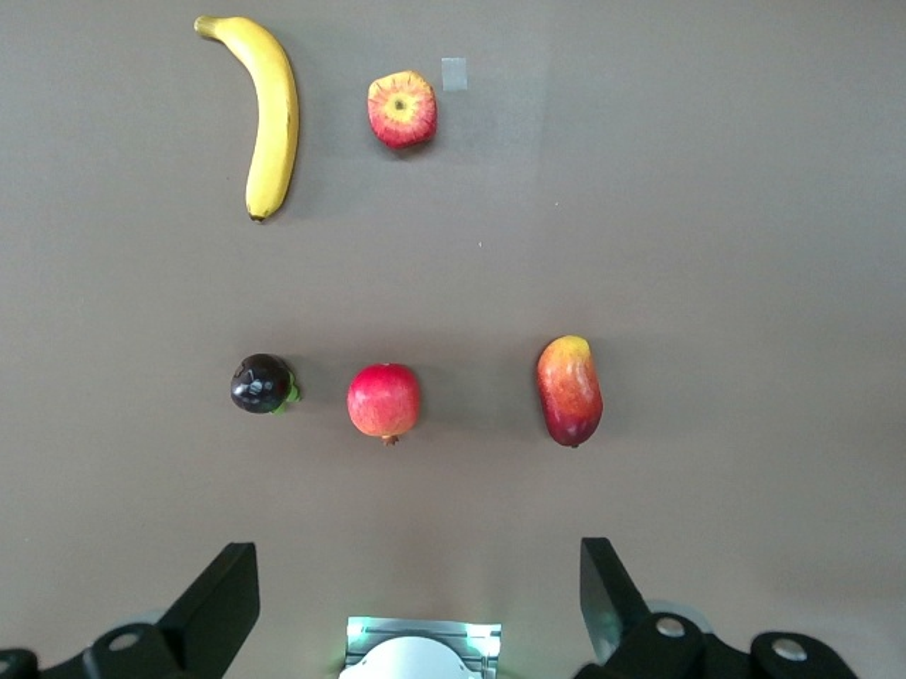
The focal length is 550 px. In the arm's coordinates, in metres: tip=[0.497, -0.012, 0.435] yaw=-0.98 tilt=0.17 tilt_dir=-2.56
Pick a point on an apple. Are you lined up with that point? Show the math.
Apple: at (401, 98)
Where the gripper would land: (447, 298)
Error right in the picture ≈ -0.036 m
Error up in the picture ≈ 0.193 m
Picture right, in the arm's axes = (cos(yaw), sin(yaw)) = (cos(-0.98), sin(-0.98)) = (0.557, -0.830)
Picture up, in the arm's axes = (-sin(yaw), cos(yaw)) = (0.830, 0.557)
Move = error right · picture right + error up · picture up = -0.036 · (0.557, -0.830) + 0.193 · (0.830, 0.557) = (0.140, 0.137) m
New position = tip + move = (0.497, -0.012) + (0.140, 0.137) = (0.637, 0.125) m
Length of the move = √(0.140² + 0.137²) = 0.196 m
Lined up (within 0.02 m)? 0.196 ≥ 0.02, so no
